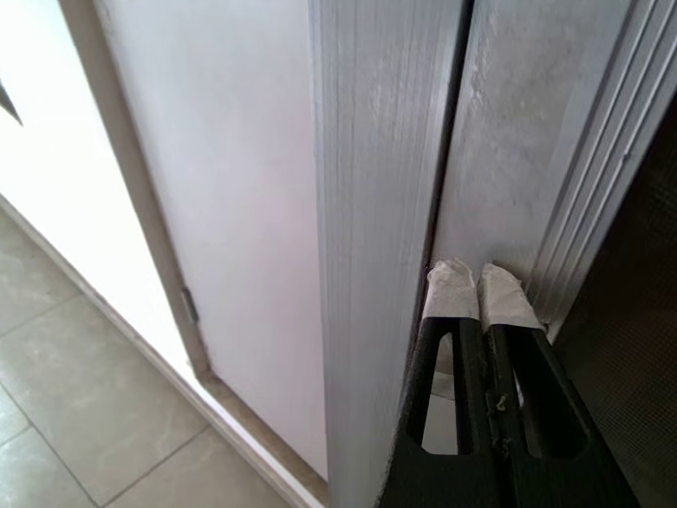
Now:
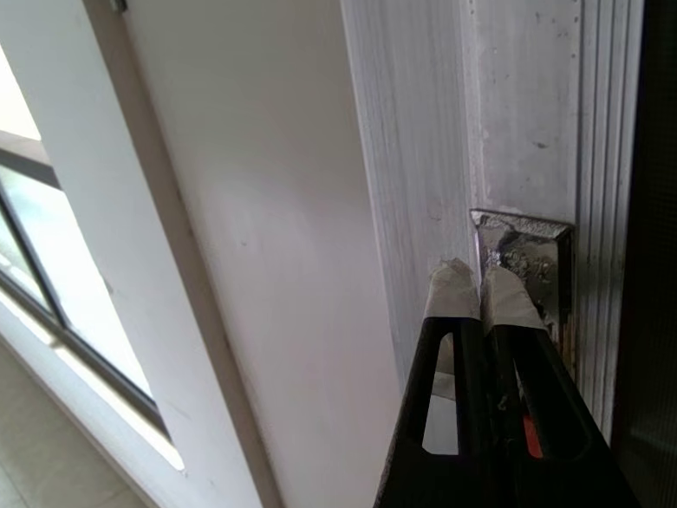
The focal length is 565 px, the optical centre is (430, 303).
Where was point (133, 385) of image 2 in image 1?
out of view
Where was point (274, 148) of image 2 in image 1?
out of view
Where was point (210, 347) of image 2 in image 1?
out of view
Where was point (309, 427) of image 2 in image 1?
[172, 69]
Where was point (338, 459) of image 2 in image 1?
[209, 115]
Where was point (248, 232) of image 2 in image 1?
out of view
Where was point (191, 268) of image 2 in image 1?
out of view
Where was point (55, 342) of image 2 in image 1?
out of view
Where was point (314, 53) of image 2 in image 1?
out of view
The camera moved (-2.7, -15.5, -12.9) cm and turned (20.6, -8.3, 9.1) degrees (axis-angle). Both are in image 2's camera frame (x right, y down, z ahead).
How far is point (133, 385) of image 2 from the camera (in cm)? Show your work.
Same point in image 1: out of view, so can't triangulate
Depth by eye ≈ 168.1 cm
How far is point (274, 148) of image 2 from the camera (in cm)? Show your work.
Same point in image 1: out of view, so can't triangulate
Depth by eye ≈ 54.8 cm
